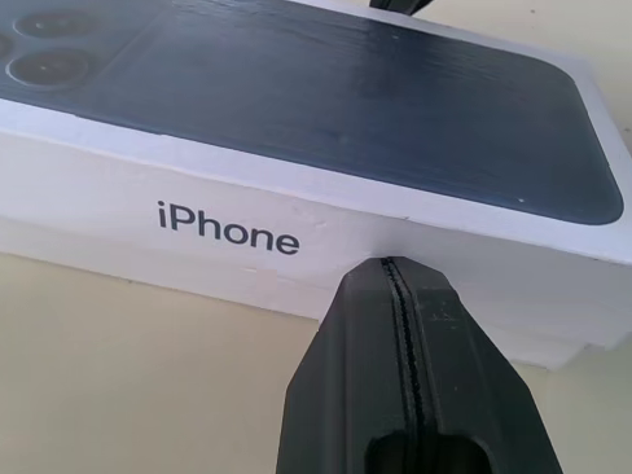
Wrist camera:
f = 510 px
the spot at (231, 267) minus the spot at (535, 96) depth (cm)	-2.6
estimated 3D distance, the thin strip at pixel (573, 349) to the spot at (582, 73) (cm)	8.8
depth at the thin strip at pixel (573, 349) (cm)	11.4
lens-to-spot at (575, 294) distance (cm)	9.8
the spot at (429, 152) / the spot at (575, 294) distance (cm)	4.1
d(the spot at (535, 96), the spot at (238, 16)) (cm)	8.4
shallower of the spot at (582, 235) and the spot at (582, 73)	spot at (582, 235)
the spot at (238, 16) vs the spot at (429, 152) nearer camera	spot at (429, 152)
